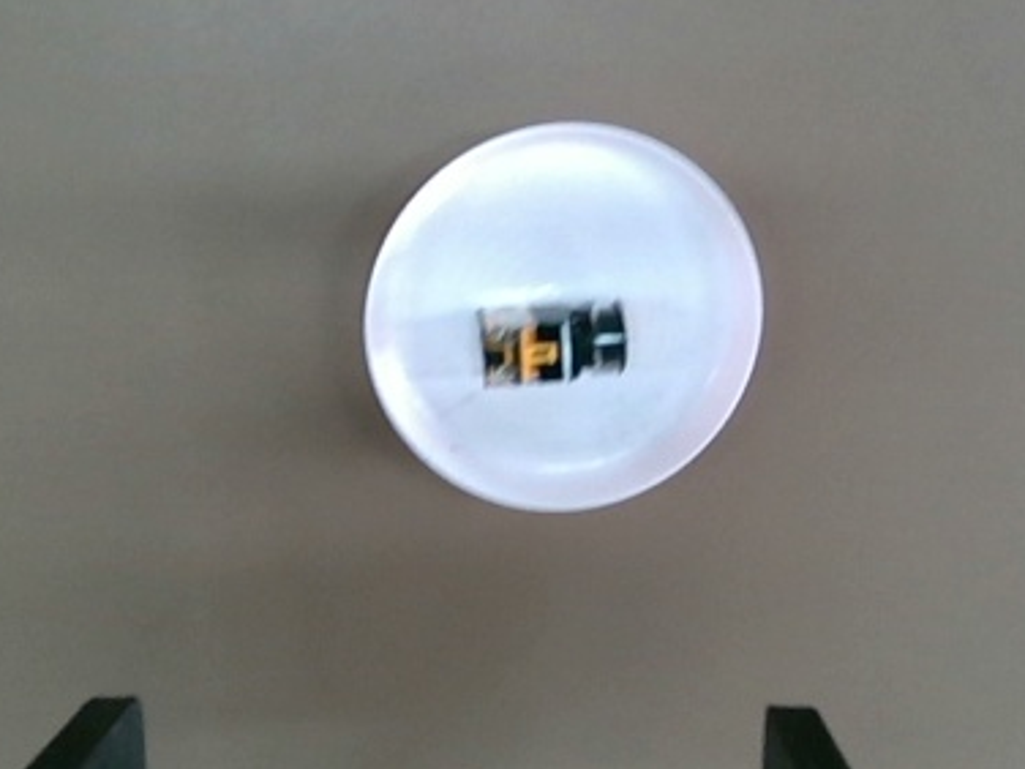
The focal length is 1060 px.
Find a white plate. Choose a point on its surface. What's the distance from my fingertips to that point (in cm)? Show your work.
Where the fingertips would meet: pixel (463, 732), depth ≈ 16.4 cm
White plate: pixel (571, 214), depth ≈ 49.2 cm
Forward = object depth − fingertip depth = 49.2 − 16.4 = 32.8 cm
Right of the fingertips ≈ 2.8 cm
Down from the fingertips ≈ -12.2 cm
Straight-line distance = √(forward² + right² + down²) = √(32.8² + 2.8² + (-12.2)²) = 35.1 cm
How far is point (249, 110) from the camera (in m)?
0.468
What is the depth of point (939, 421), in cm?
54.4
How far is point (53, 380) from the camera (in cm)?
49.2
